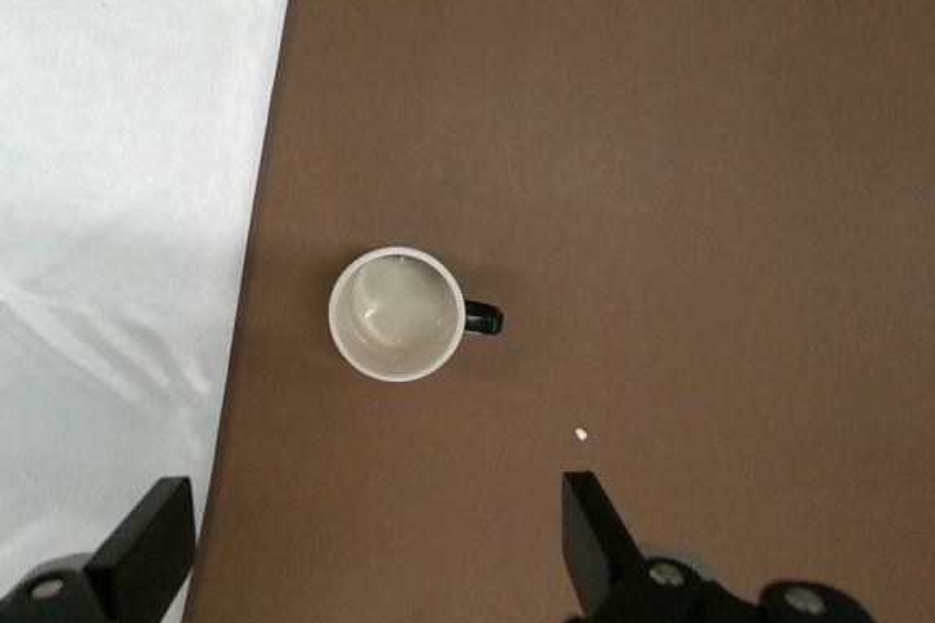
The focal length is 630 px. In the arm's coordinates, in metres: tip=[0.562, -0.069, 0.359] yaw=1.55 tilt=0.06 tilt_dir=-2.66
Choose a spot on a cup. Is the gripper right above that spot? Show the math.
Cup: pixel (401, 312)
Going straight down, the gripper lands at: (417, 300)
Error right in the image ≈ -0.013 m
Error up in the image ≈ -0.010 m
Image right, in the arm's axes = (cos(yaw), sin(yaw)) = (cos(1.55), sin(1.55)) = (0.021, 1.000)
Image up, in the arm's axes = (-sin(yaw), cos(yaw)) = (-1.000, 0.021)
Move = error right × image right + error up × image up = -0.013 × (0.021, 1.000) + (-0.010) × (-1.000, 0.021) = (0.010, -0.013) m
Goal = tip + move = (0.562, -0.069) + (0.010, -0.013) = (0.572, -0.082) m
Distance to move = √(0.010² + (-0.013)²) = 0.016 m
Lined up (within 0.02 m)? 0.016 < 0.02, so yes
